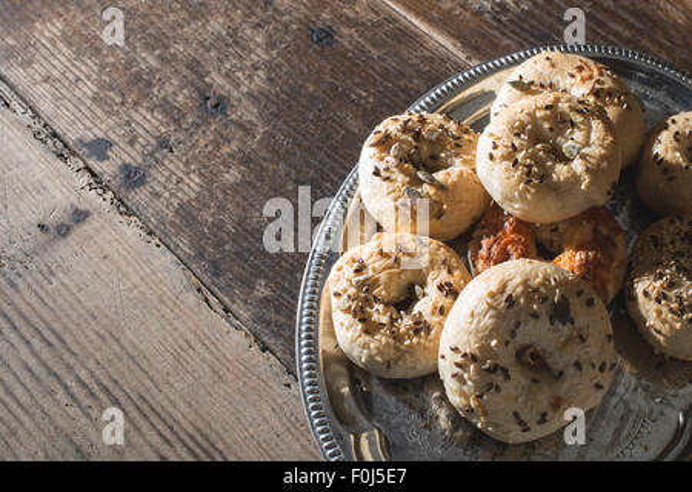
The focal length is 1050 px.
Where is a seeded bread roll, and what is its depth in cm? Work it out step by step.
Position in the image: (526, 349)
Endpoints: (477, 426), (574, 275)
Size in pixels = sqrt((574 - 477)^2 + (426 - 275)^2) = 179 px
Real size ≈ 10.0 cm
Depth = focal length * real size / size in pixels = 1050 * 10.0 / 179 = 58.7 cm
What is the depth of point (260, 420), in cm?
69.5
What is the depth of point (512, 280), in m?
0.587
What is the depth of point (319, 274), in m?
0.667
